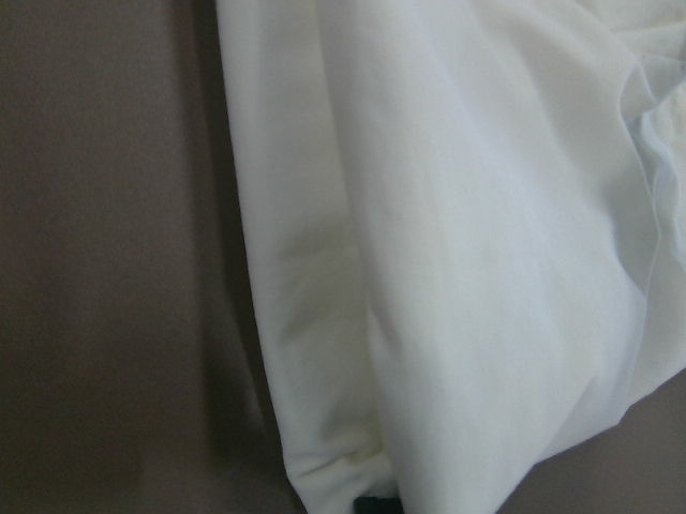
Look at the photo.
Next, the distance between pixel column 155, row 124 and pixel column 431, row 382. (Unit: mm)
145 mm
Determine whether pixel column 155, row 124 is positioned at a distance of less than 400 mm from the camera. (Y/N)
Y
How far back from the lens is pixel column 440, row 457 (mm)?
187 mm
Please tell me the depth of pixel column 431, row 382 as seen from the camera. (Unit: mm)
188 mm
